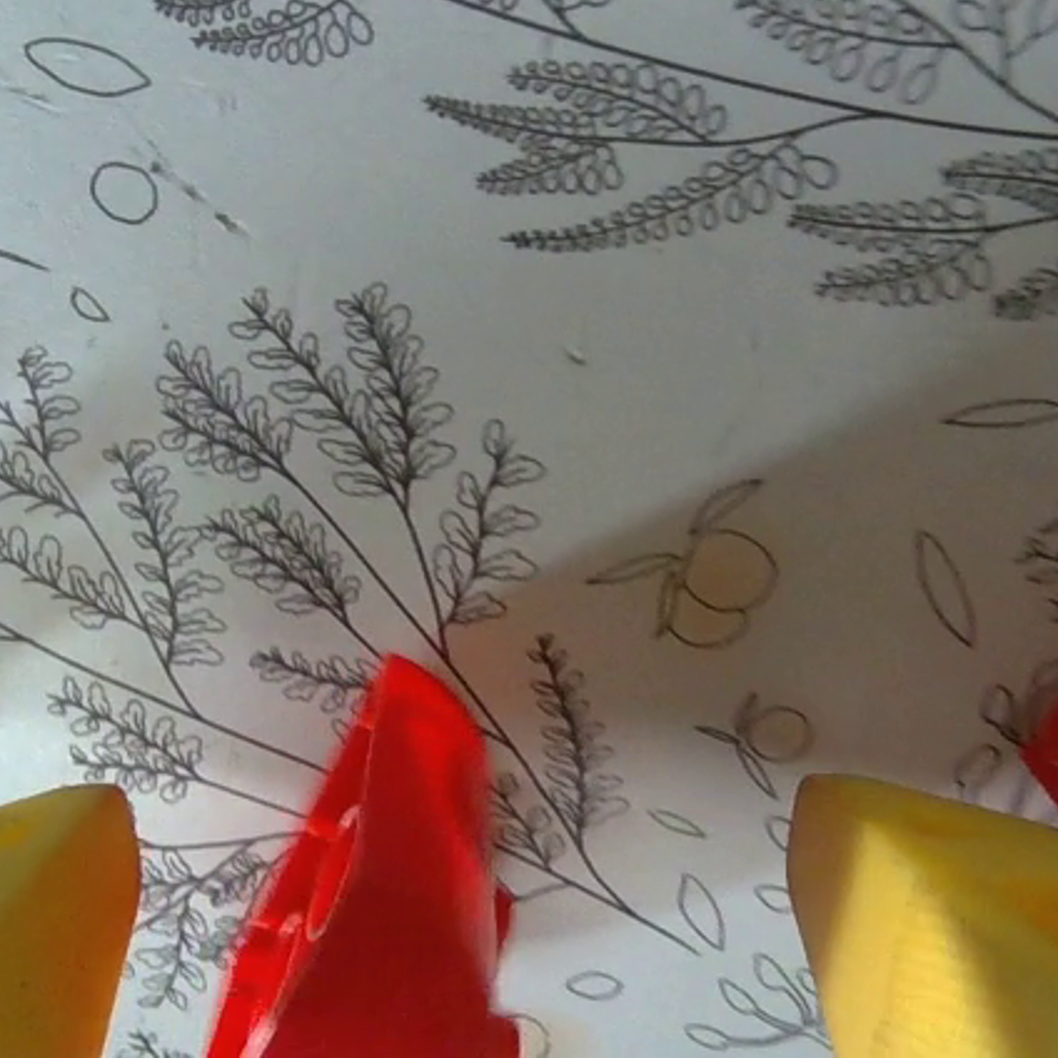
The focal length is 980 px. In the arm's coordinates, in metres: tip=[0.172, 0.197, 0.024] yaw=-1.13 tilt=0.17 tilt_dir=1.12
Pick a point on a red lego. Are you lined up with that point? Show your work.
Red lego: pixel (378, 931)
Spot straight below the gripper: (466, 829)
Offset right in the picture ≈ -0.007 m
Offset up in the picture ≈ 0.000 m
Picture right, in the arm's axes = (cos(yaw), sin(yaw)) = (cos(-1.13), sin(-1.13)) = (0.427, -0.904)
Picture up, in the arm's axes = (-sin(yaw), cos(yaw)) = (0.904, 0.427)
Move = offset right * picture right + offset up * picture up = -0.007 * (0.427, -0.904) + 0.000 * (0.904, 0.427) = (-0.003, 0.006) m
Target = tip + move = (0.172, 0.197) + (-0.003, 0.006) = (0.169, 0.203) m
Length of the move = sqrt((-0.003)^2 + 0.006^2) = 0.007 m
Lined up (within 0.02 m)? 0.007 < 0.02, so yes
